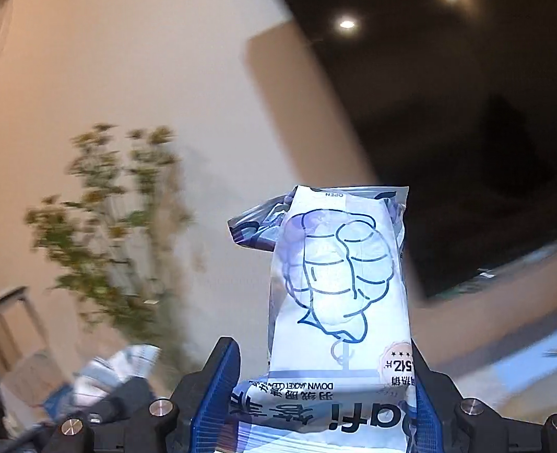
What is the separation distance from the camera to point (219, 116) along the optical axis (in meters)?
0.441

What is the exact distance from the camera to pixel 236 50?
420 mm

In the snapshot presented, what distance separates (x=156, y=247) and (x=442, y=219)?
0.393 meters

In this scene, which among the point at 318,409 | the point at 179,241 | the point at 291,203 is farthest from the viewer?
the point at 179,241

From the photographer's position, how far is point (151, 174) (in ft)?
1.453

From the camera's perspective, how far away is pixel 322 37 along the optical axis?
0.297 m

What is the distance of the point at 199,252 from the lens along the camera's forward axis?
48.3 centimetres

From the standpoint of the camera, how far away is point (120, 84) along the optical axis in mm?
471

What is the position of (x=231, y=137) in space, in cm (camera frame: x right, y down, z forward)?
(-6.8, -12.8, 44.2)

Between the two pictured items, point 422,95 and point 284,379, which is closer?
point 284,379

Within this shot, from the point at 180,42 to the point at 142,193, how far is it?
0.247m

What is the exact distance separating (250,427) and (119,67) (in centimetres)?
58.7

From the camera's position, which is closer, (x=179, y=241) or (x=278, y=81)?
(x=278, y=81)

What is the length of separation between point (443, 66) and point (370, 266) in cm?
28.8

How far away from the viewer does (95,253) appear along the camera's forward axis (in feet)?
1.297

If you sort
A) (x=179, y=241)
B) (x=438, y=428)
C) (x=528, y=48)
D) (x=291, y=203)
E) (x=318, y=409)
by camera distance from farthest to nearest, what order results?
(x=179, y=241)
(x=528, y=48)
(x=291, y=203)
(x=318, y=409)
(x=438, y=428)

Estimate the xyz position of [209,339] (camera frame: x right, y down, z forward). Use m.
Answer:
(-0.120, 0.188, 0.508)

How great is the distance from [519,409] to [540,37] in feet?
1.378

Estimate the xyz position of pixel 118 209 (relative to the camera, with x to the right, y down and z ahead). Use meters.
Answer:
(-0.224, -0.027, 0.406)

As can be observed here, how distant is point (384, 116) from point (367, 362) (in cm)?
27.5

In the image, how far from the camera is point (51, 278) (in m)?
0.586

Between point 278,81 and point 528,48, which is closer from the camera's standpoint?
point 528,48

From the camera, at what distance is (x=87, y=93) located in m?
0.493
